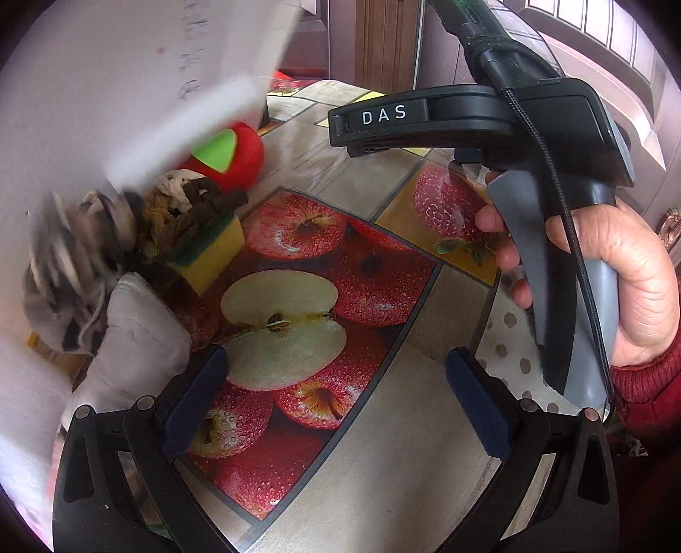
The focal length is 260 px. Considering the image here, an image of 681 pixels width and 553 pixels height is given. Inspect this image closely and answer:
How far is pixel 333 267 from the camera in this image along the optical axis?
139 millimetres

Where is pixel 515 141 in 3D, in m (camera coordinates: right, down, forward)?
(0.064, -0.050, 0.069)

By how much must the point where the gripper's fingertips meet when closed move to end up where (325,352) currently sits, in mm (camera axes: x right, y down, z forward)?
(-5, -2, -16)

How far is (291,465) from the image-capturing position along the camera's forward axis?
0.085 metres

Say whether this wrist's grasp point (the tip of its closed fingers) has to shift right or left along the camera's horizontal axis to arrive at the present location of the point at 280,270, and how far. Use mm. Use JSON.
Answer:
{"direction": "left", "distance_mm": 30}

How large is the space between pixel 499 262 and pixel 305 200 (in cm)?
12.4

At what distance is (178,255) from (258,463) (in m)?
0.097

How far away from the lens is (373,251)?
0.145 m

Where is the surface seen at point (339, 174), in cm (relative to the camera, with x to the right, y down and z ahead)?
(0.2, -7.7, 18.4)

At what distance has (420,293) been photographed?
0.130 meters

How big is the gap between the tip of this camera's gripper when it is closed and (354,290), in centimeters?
3.0

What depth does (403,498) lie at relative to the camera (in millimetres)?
75

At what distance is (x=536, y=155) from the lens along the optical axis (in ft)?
0.208

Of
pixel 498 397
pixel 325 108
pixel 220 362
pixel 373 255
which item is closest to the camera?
pixel 498 397

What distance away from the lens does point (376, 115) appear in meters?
0.091

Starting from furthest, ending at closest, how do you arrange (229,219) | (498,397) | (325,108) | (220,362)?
(325,108), (229,219), (220,362), (498,397)

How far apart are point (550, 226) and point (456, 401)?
0.084m

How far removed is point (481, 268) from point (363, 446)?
4.50 inches

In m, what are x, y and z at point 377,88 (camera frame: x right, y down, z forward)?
(0.073, -0.348, 0.385)

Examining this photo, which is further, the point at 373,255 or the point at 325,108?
the point at 325,108

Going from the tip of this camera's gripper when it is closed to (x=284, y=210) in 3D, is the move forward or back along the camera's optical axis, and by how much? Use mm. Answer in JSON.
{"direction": "forward", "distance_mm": 33}

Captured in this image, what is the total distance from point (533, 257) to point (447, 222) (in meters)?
0.071

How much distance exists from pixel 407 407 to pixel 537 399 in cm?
7.1

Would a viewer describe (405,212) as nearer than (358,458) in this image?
No

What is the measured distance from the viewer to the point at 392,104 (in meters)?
0.085

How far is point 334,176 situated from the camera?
182 mm

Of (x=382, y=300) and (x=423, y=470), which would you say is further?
(x=382, y=300)
